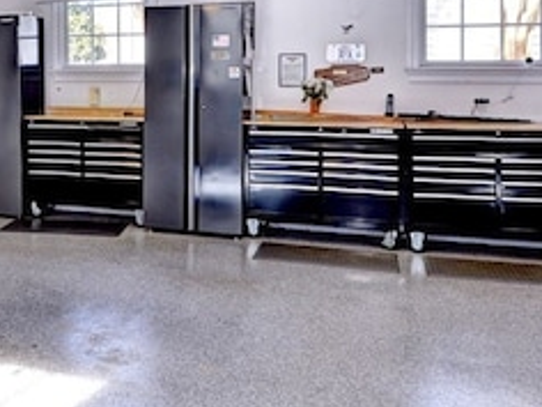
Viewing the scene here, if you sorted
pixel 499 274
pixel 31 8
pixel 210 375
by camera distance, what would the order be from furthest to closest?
pixel 31 8, pixel 499 274, pixel 210 375

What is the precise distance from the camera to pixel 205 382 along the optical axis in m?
2.92

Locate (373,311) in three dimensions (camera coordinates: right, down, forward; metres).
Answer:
(0.48, 0.54, 3.98)

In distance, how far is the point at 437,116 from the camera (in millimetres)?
5534

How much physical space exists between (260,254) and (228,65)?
4.66ft

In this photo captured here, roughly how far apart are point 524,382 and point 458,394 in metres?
0.34

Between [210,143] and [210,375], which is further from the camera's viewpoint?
[210,143]

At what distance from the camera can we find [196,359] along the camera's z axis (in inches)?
124

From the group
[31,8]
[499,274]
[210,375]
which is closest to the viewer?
[210,375]

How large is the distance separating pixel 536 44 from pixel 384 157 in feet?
4.46

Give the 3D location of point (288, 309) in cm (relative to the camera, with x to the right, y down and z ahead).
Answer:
(5, 54, 391)

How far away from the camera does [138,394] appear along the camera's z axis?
9.05 feet

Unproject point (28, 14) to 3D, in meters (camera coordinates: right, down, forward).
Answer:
(-2.10, -1.65, 5.63)

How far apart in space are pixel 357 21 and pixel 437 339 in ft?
9.31

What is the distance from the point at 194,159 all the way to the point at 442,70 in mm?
1942

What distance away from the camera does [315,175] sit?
5336mm

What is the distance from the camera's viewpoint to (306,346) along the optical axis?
341 centimetres

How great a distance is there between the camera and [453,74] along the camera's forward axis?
18.1 feet

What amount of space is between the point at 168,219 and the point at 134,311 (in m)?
1.88

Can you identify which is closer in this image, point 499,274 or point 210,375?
point 210,375

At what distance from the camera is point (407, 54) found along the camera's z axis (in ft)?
18.2

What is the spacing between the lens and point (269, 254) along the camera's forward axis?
504cm
